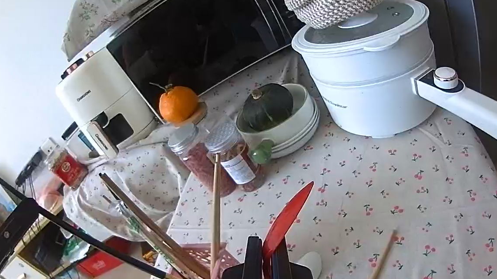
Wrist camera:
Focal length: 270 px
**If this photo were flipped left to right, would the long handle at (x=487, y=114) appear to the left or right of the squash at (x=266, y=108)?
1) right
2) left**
2

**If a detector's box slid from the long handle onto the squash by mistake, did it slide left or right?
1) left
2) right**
1

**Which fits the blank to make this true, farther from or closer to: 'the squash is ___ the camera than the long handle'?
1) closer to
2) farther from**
2

